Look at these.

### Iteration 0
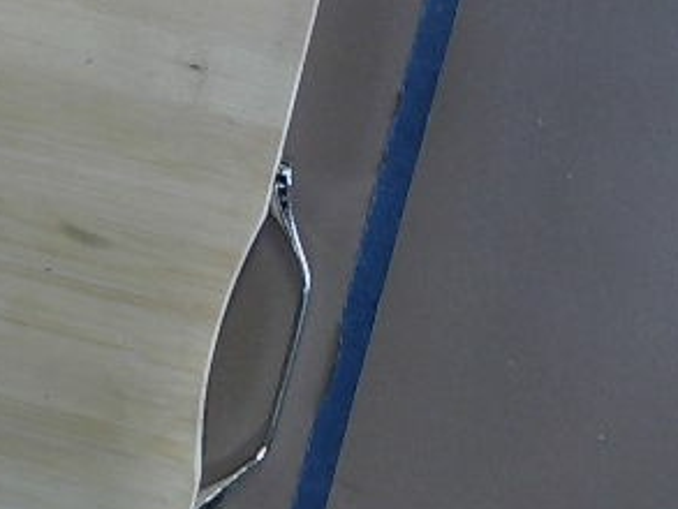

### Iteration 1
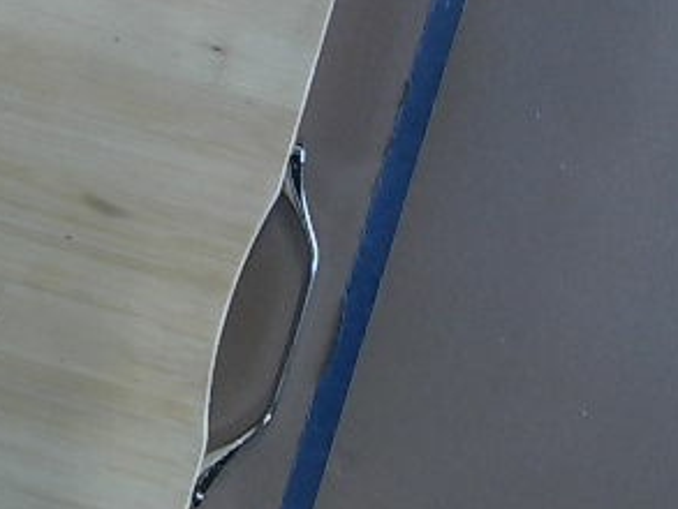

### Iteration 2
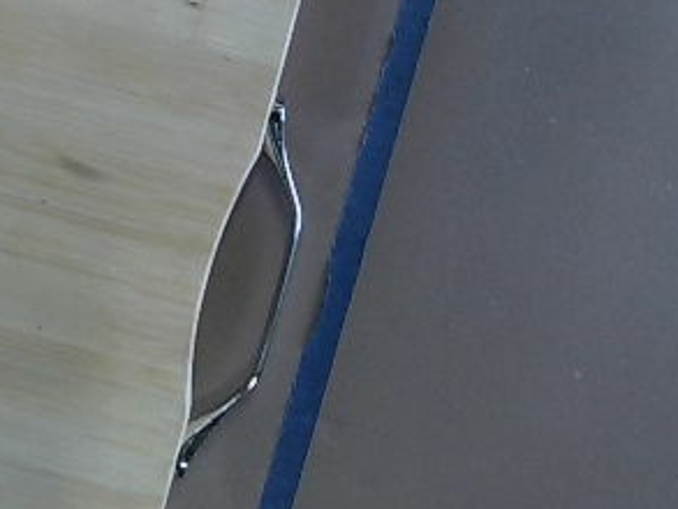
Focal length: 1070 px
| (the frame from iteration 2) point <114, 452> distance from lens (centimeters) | 32 |
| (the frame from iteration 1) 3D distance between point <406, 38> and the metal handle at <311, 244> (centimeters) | 7 |
